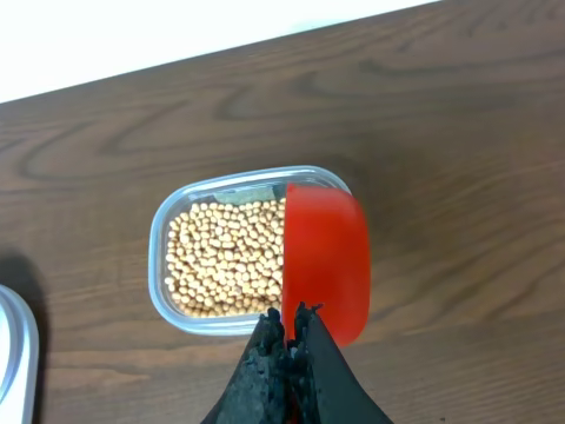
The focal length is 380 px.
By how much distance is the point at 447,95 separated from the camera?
389mm

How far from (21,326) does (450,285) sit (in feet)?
1.220

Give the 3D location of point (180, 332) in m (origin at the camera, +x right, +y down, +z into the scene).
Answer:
(-0.090, 0.106, 0.335)

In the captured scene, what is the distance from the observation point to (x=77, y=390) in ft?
1.077

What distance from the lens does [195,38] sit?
17.30 inches

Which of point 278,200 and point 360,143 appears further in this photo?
point 360,143

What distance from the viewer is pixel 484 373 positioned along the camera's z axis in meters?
0.291

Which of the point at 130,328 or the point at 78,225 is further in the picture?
the point at 78,225

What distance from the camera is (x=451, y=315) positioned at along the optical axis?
0.310m

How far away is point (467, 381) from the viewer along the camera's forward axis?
29.1 centimetres

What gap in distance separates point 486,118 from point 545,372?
0.753 feet

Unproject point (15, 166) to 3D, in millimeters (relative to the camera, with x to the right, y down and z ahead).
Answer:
(-308, -52, 435)

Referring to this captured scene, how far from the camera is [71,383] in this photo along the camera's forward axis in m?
0.332

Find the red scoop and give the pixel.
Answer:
(326, 259)

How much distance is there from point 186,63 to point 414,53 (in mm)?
264

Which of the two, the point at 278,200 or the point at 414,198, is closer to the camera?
the point at 278,200

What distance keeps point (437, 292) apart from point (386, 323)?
0.163ft

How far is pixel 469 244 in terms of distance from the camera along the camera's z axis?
12.98 inches
